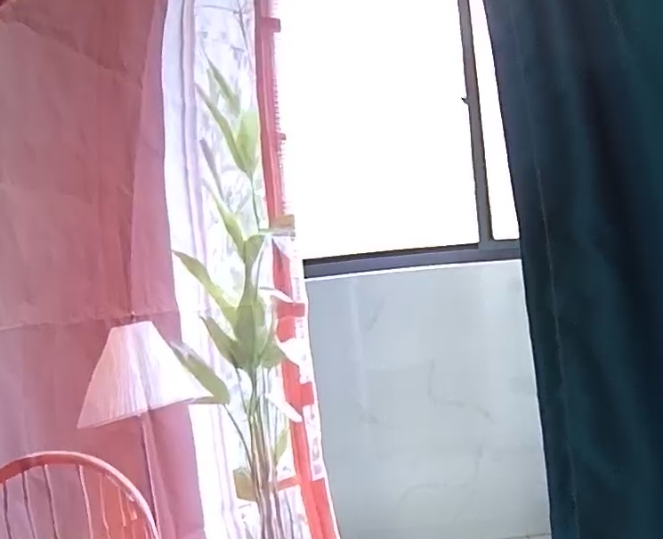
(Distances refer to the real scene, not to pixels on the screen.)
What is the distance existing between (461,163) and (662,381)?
187.9cm

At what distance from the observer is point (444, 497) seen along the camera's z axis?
227.1 cm

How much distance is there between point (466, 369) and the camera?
2.291m

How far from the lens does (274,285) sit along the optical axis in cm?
124.6

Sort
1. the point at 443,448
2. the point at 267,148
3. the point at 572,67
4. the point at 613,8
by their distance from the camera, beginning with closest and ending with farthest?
1. the point at 613,8
2. the point at 572,67
3. the point at 267,148
4. the point at 443,448

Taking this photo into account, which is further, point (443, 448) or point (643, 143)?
point (443, 448)

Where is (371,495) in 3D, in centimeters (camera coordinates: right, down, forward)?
(13.6, 81.5, 231.2)

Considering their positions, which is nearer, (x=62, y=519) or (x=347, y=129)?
(x=62, y=519)

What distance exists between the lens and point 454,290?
2319 mm

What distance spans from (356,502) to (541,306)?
1829 mm

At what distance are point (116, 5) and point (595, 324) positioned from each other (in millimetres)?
786

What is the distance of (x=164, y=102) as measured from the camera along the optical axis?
1.001m

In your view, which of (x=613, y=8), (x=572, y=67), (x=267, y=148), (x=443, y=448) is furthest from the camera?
(x=443, y=448)

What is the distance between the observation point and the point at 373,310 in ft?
7.709

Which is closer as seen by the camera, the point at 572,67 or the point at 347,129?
the point at 572,67

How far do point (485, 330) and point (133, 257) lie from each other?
1.623 meters

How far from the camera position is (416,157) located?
8.016ft

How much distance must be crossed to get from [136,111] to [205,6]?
0.974ft

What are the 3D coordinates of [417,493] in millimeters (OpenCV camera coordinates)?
(304, 802, 2287)

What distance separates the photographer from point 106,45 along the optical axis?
0.879m

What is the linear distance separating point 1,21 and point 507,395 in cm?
201.7

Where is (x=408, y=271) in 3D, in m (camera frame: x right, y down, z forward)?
(0.271, 0.006, 2.344)

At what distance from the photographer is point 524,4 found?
690mm
